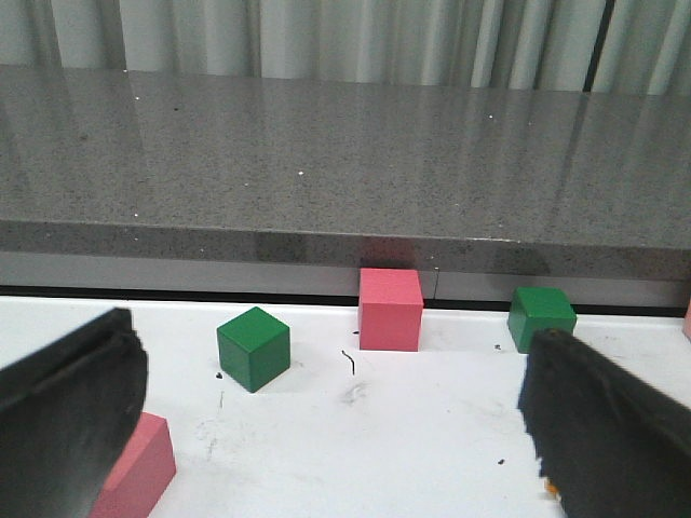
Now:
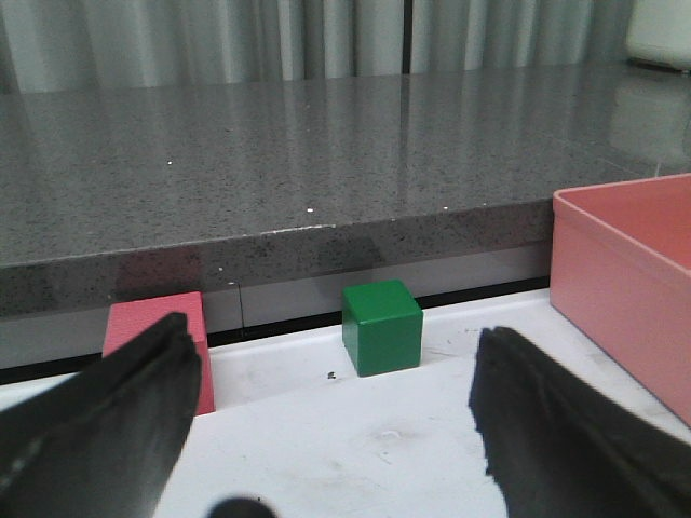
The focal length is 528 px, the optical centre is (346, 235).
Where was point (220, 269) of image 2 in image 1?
[432, 257]
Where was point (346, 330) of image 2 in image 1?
[511, 317]
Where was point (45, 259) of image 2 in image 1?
[329, 232]
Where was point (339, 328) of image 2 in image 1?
[506, 315]
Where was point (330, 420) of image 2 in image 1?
[496, 376]
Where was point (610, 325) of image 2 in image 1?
out of view
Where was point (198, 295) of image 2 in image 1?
[416, 272]
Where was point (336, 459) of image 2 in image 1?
[499, 401]
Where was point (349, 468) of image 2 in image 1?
[508, 409]
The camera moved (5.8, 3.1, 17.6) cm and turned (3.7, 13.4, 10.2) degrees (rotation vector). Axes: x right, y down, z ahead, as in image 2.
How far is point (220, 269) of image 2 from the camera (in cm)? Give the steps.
Match in image 1: (432, 257)
Lens distortion: small
Without the rotation = (432, 257) rotated by (-3.7, -13.4, -10.2) degrees = (314, 286)
Disparity in x = 314 - 220 = 94 px
Pixels from centre = 314 - 346 = -32 px
Depth = (focal length * move right - pixels from centre * move ahead) / disparity = (528 * 5.8 - (-32) * 17.6) / 94 = (3062.4 - (-563.2)) / 94 = 3625.6 / 94 = 38.6 cm
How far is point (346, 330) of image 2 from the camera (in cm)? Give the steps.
Match in image 1: (511, 317)
Lens distortion: small
Without the rotation = (511, 317) rotated by (-3.7, -13.4, -10.2) degrees = (398, 329)
Disparity in x = 398 - 346 = 52 px
Pixels from centre = 398 - 346 = 52 px
Depth = (focal length * move right - pixels from centre * move ahead) / disparity = (528 * 5.8 - 52 * 17.6) / 52 = (3062.4 - 915.2) / 52 = 2147.2 / 52 = 41.3 cm
